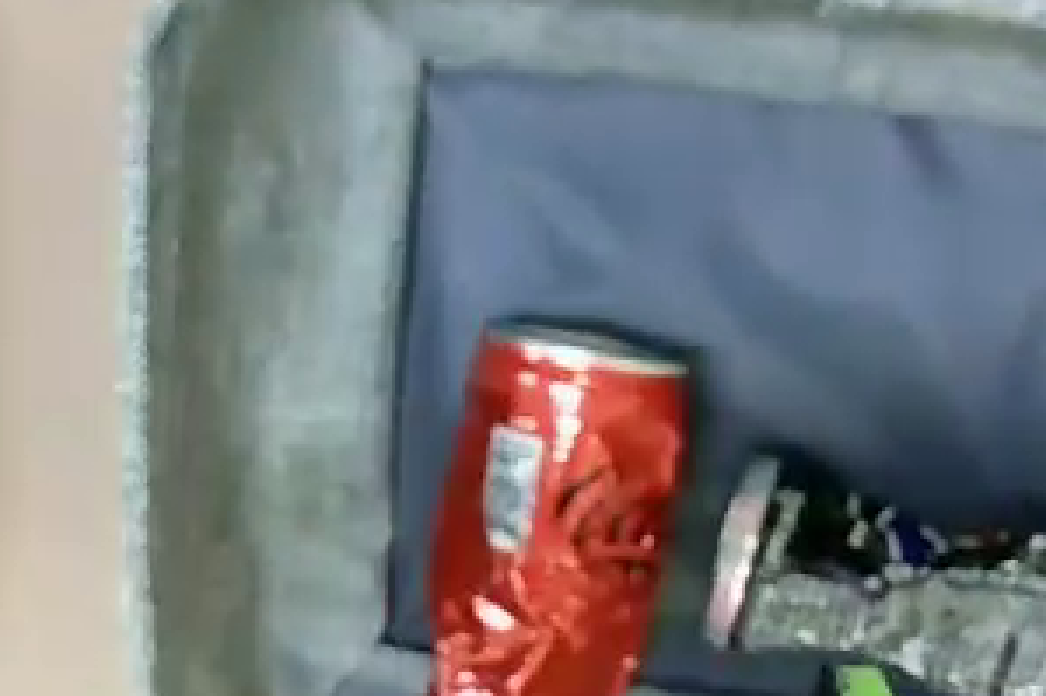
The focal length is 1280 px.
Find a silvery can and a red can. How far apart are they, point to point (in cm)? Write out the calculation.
Silvery can: pixel (925, 596), depth ≈ 28.3 cm
Red can: pixel (526, 575), depth ≈ 30.2 cm
Difference in the image plane ≈ 9.4 cm
Depth difference = 30.2 − 28.3 = 1.9 cm
Distance = √(difference in the image plane² + depth difference²) = √(9.4² + 1.9²) = 9.6 cm
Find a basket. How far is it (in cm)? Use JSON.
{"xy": [243, 330], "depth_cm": 31.5}
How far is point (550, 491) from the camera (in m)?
0.30
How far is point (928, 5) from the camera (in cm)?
20.4
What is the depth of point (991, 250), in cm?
30.3
